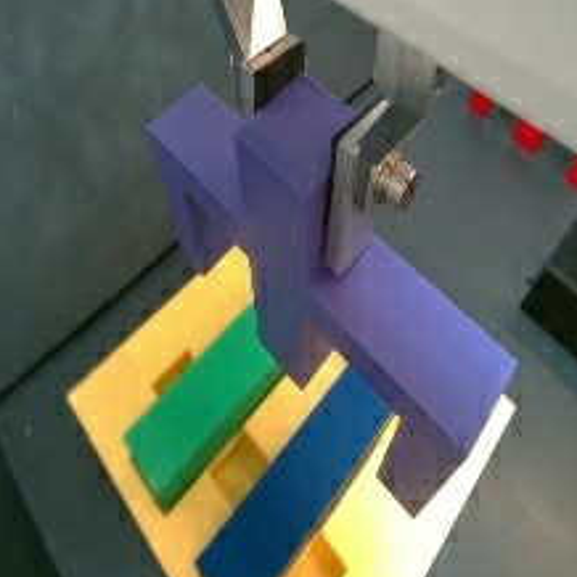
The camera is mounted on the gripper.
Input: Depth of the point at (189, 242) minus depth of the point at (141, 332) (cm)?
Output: approximately -9.9 centimeters
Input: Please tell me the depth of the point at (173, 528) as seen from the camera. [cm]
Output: approximately 25.6 centimeters
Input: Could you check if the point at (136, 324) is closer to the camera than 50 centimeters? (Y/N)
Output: Y
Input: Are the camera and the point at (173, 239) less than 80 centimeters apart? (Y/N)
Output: Y
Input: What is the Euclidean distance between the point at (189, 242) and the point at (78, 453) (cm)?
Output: approximately 19.7 centimeters
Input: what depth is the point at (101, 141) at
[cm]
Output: approximately 37.0 centimeters
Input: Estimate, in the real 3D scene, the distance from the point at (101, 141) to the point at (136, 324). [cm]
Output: approximately 12.8 centimeters
